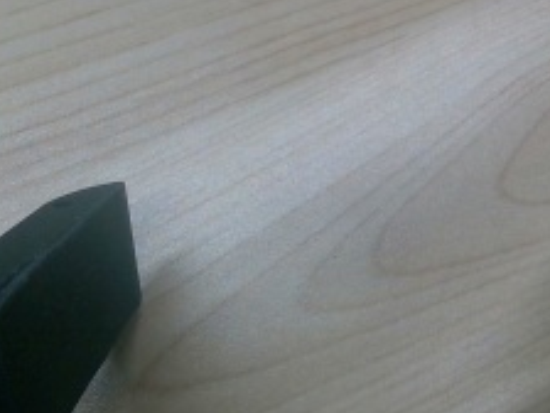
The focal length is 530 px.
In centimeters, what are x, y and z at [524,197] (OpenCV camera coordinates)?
(6.9, -0.2, 14.0)

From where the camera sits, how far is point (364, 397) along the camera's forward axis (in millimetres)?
124

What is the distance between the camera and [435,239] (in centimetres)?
13.6

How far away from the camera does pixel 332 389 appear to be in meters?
0.126

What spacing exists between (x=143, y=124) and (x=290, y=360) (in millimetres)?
77

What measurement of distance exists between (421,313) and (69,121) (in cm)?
11.0

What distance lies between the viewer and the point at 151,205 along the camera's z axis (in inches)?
5.48

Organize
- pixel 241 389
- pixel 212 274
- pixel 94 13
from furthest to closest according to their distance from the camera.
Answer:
pixel 94 13 > pixel 212 274 > pixel 241 389

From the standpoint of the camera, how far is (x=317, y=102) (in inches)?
6.05

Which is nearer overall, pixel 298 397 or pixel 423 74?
pixel 298 397

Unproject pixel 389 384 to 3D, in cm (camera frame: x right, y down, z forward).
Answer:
(2.7, 4.2, 12.5)

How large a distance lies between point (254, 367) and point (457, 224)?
6.4 cm

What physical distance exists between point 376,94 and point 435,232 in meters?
0.044

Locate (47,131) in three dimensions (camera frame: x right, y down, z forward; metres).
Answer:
(-0.061, -0.021, 0.154)

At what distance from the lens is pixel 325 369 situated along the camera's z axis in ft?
0.418

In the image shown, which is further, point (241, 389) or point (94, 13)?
point (94, 13)

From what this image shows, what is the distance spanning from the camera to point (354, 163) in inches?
5.74

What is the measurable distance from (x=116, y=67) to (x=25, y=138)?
0.107 feet

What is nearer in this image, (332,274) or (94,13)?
(332,274)

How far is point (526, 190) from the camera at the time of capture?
0.460 feet

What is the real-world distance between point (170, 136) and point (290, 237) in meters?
0.045

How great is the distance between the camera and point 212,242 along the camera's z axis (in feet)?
0.464

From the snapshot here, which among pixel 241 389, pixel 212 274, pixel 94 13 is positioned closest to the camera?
pixel 241 389
